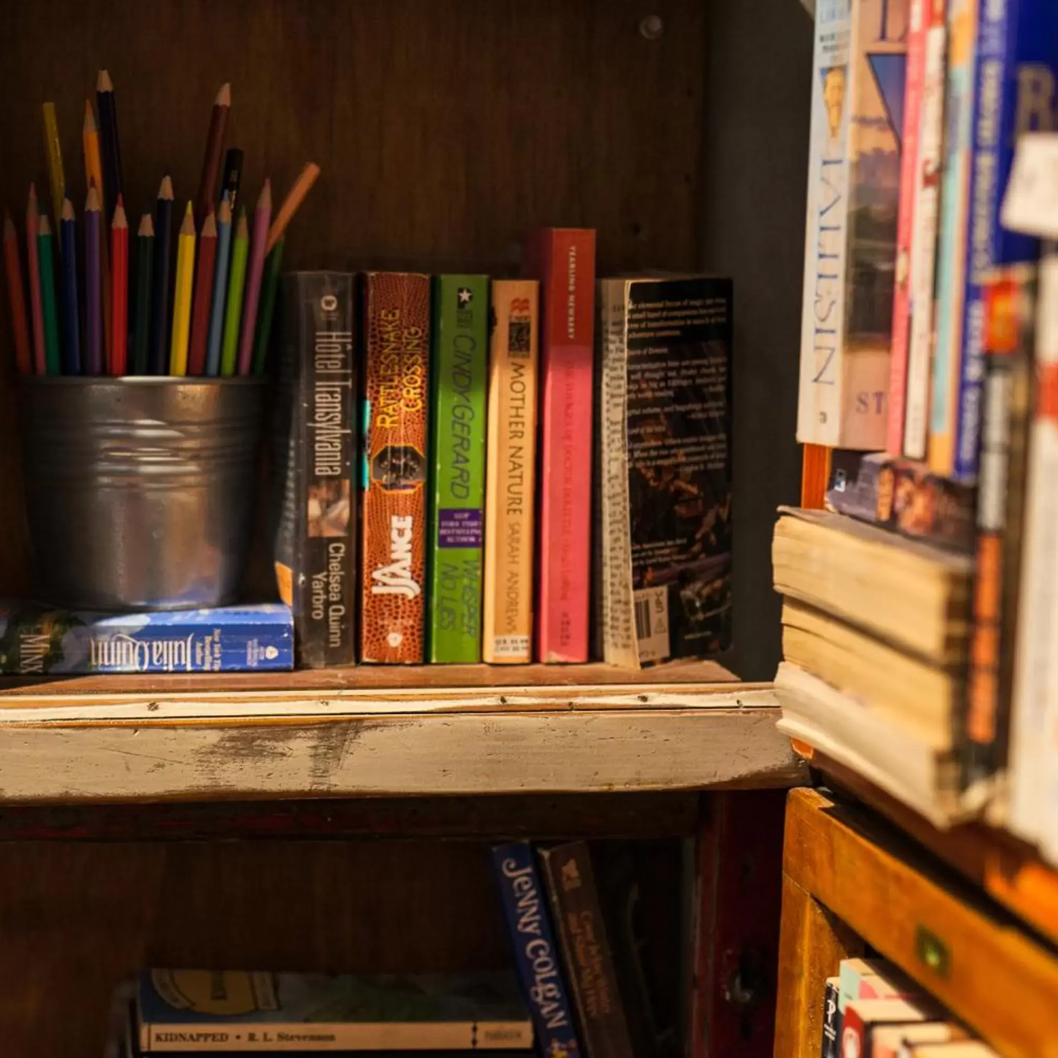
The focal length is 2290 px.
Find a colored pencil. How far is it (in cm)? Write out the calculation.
Pixel: (162, 281)
Opposite edges: (159, 373), (167, 176)
Size in pixels = √((167 - 159)² + (373 - 176)²) = 197 px
Physical size ≈ 8.8 cm
Depth = focal length · physical size / size in pixels = 2290 · 8.8 / 197 = 102.3 cm
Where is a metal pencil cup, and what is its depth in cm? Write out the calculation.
Pixel: (140, 488)
Opposite edges: (67, 604), (210, 380)
Size in pixels = √((210 - 67)² + (604 - 380)²) = 266 px
Physical size ≈ 12.1 cm
Depth = focal length · physical size / size in pixels = 2290 · 12.1 / 266 = 104.2 cm
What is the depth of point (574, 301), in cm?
103.0
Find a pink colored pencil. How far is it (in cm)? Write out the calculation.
Pixel: (254, 278)
Opposite edges: (243, 373), (265, 180)
Size in pixels = √((265 - 243)² + (373 - 180)²) = 194 px
Physical size ≈ 8.8 cm
Depth = focal length · physical size / size in pixels = 2290 · 8.8 / 194 = 103.9 cm
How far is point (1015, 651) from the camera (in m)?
0.743
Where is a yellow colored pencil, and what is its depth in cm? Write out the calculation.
Pixel: (183, 294)
Opposite edges: (176, 375), (189, 202)
Size in pixels = √((189 - 176)² + (375 - 202)²) = 173 px
Physical size ≈ 7.8 cm
Depth = focal length · physical size / size in pixels = 2290 · 7.8 / 173 = 103.2 cm
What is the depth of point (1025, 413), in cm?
73.1
